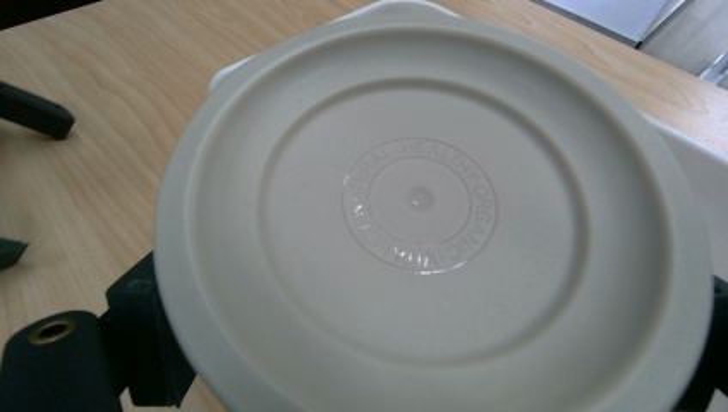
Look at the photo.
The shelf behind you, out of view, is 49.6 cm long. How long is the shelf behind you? The shelf behind you is 49.6 cm long.
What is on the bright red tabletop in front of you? The tabletop isn't red; it's light brown with a wood grain, and a round pale dish is in view over it.
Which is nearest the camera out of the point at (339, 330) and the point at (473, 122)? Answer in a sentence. Of the point at (339, 330) and the point at (473, 122), nearest the camera position is the point at (339, 330).
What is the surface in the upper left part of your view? A wood-grain tabletop
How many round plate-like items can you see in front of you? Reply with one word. One
